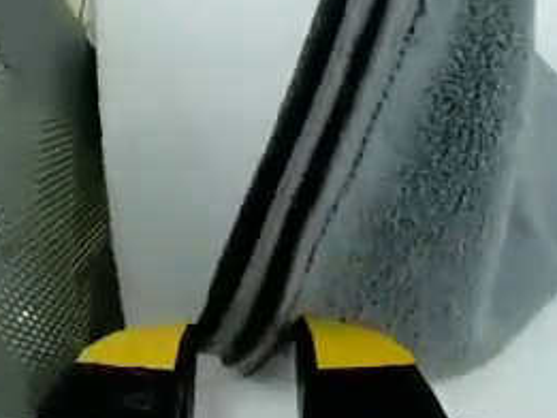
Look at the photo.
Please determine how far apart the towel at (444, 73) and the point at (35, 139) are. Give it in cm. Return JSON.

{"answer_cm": 15.5}

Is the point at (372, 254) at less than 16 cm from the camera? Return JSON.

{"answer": true}

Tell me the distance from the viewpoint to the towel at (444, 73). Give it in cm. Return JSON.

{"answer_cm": 9.5}

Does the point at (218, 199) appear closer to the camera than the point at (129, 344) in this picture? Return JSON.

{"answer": false}

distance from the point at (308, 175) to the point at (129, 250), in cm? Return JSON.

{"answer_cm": 9.6}

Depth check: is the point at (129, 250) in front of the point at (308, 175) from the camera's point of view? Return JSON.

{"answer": false}

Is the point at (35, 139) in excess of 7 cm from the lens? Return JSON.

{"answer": true}

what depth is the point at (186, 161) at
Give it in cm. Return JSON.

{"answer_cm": 19.5}

